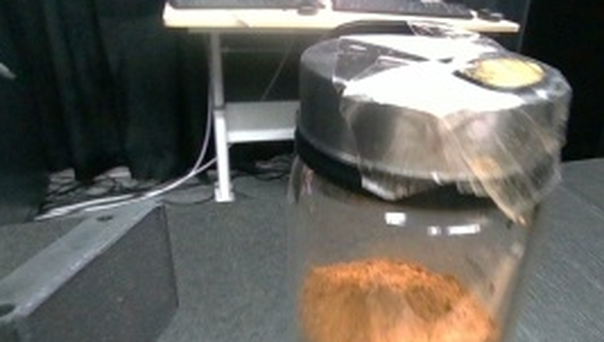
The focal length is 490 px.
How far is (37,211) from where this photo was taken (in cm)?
177.3

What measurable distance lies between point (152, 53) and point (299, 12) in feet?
2.04

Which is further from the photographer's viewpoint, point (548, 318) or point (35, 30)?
point (35, 30)

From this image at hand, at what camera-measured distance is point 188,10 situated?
1.56 meters

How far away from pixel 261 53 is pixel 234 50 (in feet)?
0.30

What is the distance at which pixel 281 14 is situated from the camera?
5.171ft

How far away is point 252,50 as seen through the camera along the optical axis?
175.6 centimetres

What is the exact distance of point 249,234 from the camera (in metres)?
0.28

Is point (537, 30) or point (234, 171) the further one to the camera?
point (234, 171)

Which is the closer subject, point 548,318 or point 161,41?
point 548,318

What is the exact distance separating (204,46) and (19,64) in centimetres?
62.7

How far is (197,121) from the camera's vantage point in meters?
1.94

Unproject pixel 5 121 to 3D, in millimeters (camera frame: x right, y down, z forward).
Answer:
(-896, -150, 1619)

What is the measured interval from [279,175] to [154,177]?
1.582ft

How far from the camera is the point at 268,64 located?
70.29 inches

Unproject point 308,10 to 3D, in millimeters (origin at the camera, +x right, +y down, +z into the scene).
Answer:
(27, -534, 1662)

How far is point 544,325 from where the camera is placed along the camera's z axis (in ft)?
0.69

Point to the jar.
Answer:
(415, 288)
